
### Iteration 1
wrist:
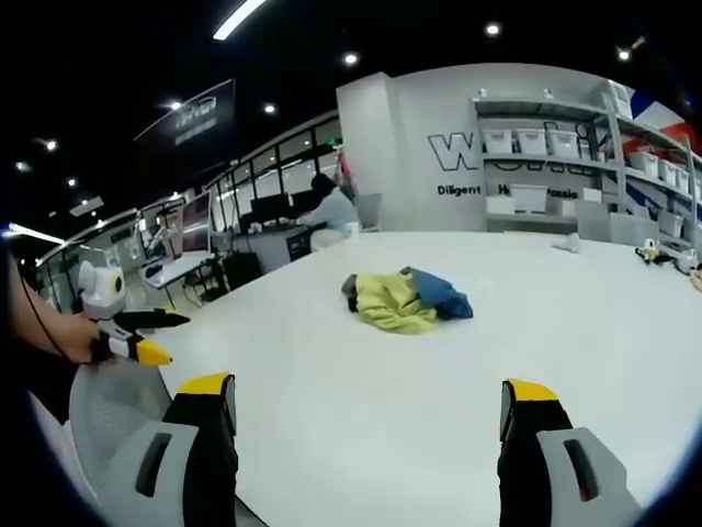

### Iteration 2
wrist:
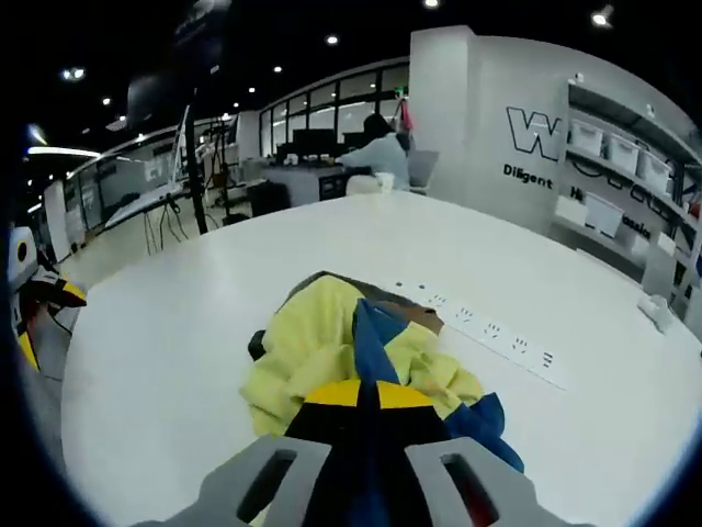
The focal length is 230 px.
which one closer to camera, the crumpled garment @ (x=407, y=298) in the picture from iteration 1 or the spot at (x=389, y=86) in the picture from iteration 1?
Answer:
The crumpled garment @ (x=407, y=298) in the picture from iteration 1

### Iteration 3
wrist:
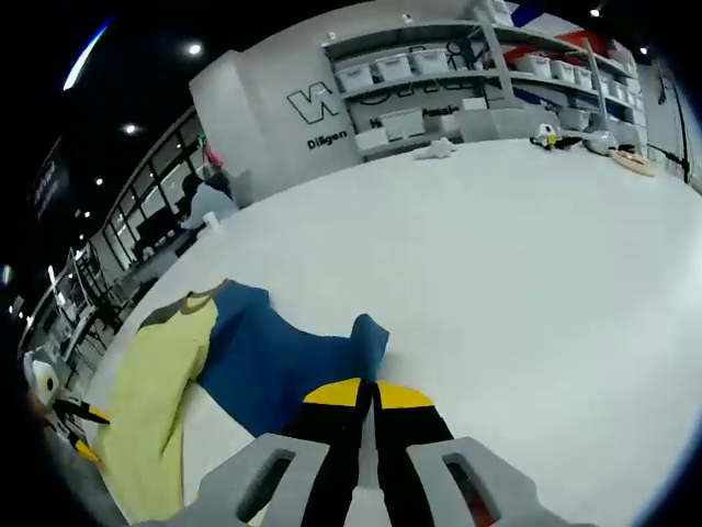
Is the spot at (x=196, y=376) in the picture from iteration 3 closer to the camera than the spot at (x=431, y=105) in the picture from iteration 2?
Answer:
Yes
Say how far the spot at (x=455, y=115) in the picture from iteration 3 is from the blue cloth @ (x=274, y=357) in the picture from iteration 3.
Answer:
2.17 m
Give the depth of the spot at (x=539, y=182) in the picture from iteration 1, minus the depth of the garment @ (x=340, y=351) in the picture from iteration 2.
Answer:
1.72 m
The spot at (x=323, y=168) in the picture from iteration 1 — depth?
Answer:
3.77 m
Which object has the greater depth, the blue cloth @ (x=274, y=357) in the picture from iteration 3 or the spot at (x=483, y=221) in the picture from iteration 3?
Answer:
The spot at (x=483, y=221) in the picture from iteration 3
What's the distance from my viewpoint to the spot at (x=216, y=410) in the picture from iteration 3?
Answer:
0.16 m
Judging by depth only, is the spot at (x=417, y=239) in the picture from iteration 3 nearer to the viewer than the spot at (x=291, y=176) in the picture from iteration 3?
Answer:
Yes
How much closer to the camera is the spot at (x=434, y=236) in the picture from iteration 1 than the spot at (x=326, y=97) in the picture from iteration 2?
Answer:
2.61 m
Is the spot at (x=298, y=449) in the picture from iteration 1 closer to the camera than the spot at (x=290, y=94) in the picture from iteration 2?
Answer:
Yes
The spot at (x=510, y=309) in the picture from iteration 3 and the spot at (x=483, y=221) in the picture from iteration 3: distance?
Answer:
0.16 m
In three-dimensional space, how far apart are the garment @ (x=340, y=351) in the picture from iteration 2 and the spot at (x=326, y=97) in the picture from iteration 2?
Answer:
5.10 m
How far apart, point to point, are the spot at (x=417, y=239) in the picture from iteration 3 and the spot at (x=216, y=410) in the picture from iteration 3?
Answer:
0.30 m
